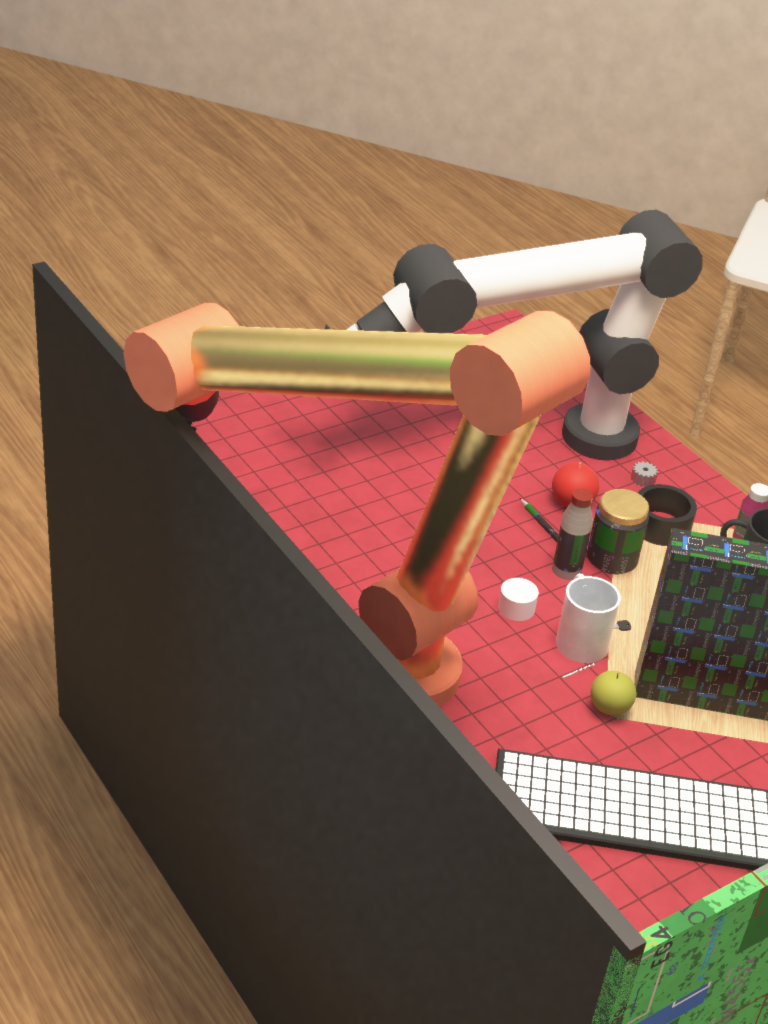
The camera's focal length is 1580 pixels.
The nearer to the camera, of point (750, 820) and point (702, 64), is point (750, 820).
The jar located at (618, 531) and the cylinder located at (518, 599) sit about 0.19 metres from each other.
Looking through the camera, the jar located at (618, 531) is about 2.32 metres away.
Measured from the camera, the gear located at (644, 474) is 2.55 metres away.
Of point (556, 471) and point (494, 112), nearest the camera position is point (556, 471).
